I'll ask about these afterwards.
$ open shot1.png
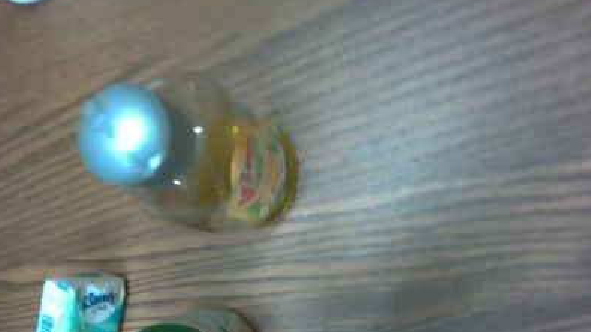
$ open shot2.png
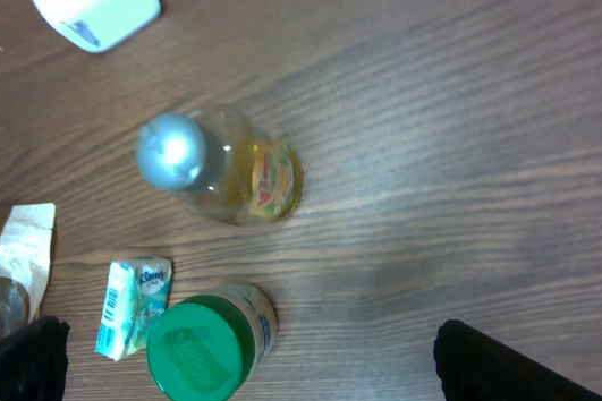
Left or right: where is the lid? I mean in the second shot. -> Left
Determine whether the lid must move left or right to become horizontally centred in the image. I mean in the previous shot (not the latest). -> Right
